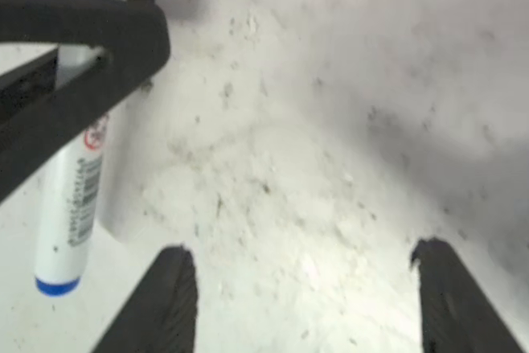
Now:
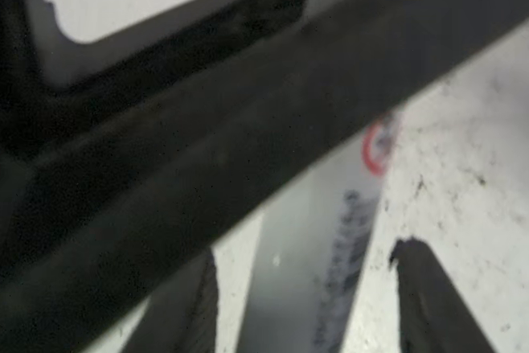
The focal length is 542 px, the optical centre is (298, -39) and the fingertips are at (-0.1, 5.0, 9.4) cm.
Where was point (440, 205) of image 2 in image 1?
[238, 221]
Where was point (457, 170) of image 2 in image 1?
[245, 182]
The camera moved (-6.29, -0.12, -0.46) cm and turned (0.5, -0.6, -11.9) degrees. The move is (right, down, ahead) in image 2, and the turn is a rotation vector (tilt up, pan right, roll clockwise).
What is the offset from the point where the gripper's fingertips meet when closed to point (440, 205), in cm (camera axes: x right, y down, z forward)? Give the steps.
Same point in image 1: (238, 221)
Lens distortion: small
Corrected for the turn = (238, 221) rotated by (-0.5, 0.6, 11.9) degrees = (191, 209)
Parallax in x = 191 − 440 = -249 px
Pixels from centre = 191 − 298 = -107 px
Depth = (focal length × move right − pixels from centre × move ahead) ÷ parallax = (542 × (-6.29) − (-107) × (-0.46)) ÷ (-249) = (-3409.18 − 49.22) ÷ (-249) = -3458.4 ÷ (-249) = 13.9 cm
Right of the camera ≈ 3.7 cm
Down from the camera ≈ 5.9 cm
From the fingertips = (right, down, depth) − fingertips = (3.7, 5.9, 13.9) − (-0.1, 5.0, 9.4) = (3.8, 0.9, 4.5) cm
Between the fingers? no
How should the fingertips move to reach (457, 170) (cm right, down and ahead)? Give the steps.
Same point in image 1: (245, 182)
Lens distortion: small
Corrected for the turn = (245, 182) rotated by (-0.5, 0.6, 11.9) degrees = (206, 172)
Parallax in x = 206 − 457 = -251 px
Pixels from centre = 206 − 298 = -92 px
Depth = (focal length × move right − pixels from centre × move ahead) ÷ parallax = (542 × (-6.29) − (-92) × (-0.46)) ÷ (-251) = (-3409.18 − 42.32) ÷ (-251) = -3451.5 ÷ (-251) = 13.8 cm
Right of the camera ≈ 4.0 cm
Down from the camera ≈ 4.9 cm
From the fingertips = (right, down, depth) − fingertips = (4.0, 4.9, 13.8) − (-0.1, 5.0, 9.4) = (4.1, -0.1, 4.4) cm
Between the fingers? no
